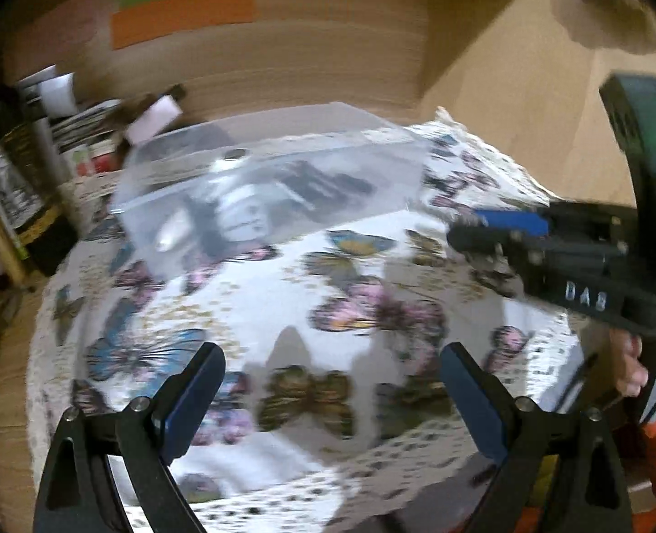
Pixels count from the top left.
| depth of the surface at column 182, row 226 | 0.17m |
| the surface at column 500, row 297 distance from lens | 0.20m |
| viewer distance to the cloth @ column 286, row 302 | 0.19m |
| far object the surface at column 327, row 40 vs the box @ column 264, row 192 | The surface at column 327, row 40 |
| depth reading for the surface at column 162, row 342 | 0.16m |
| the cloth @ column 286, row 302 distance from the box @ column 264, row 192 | 0.08m |
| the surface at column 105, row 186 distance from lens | 0.24m |
